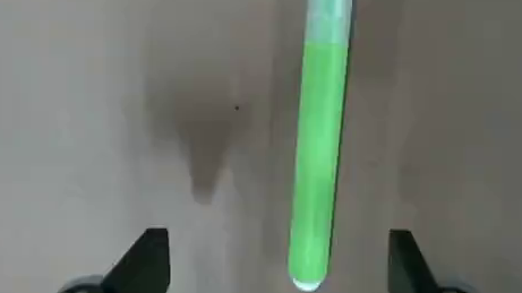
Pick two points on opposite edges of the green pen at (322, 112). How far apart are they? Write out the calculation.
Physical size ≈ 1.5 cm
Opposite edges: (299, 110), (342, 114)
Size in the image = √((342 - 299)² + (114 - 110)²) = 43 px
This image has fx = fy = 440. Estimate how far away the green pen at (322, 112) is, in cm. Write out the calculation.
Distance = focal length × physical size / size in the image = 440 × 1.5 / 43 = 15.3 cm
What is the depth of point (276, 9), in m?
0.153
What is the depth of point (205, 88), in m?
0.161
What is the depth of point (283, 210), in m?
0.173
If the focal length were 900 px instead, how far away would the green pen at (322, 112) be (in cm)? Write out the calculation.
Distance = focal length × physical size / size in the image = 900 × 1.5 / 43 = 31.4 cm
